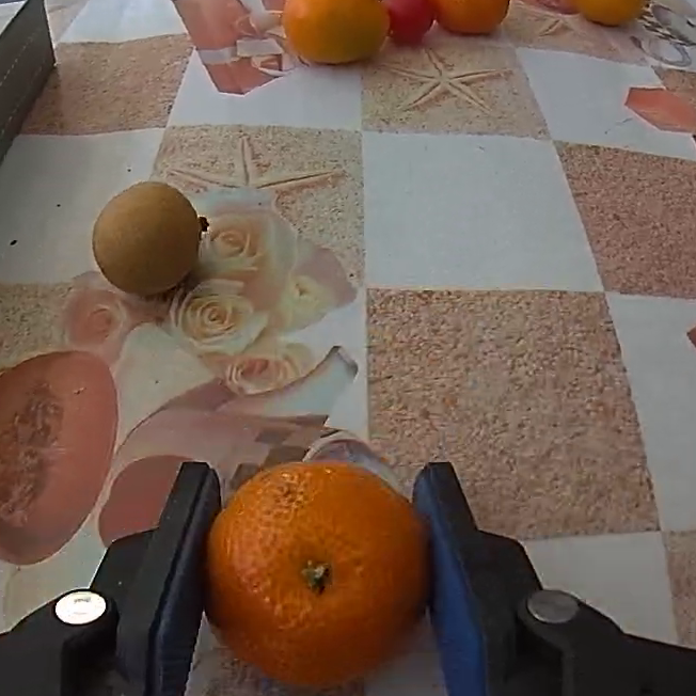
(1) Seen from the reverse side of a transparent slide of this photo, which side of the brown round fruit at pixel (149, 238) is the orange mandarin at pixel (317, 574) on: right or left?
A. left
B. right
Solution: A
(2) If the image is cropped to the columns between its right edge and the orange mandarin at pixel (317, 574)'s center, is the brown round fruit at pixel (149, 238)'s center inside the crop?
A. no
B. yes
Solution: A
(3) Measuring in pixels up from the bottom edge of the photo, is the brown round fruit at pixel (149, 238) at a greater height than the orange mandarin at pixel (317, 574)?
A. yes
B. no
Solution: A
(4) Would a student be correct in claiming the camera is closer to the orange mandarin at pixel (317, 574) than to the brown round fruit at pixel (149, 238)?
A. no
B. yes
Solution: B
